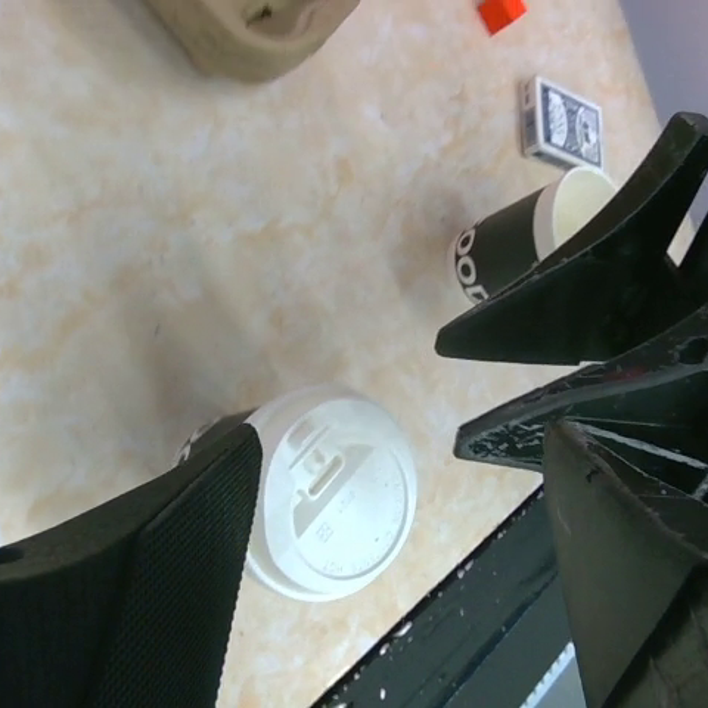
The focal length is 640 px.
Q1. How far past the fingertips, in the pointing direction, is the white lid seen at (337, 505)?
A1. Around 0.038 meters forward.

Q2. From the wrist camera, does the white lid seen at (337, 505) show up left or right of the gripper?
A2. Going by the photo, left.

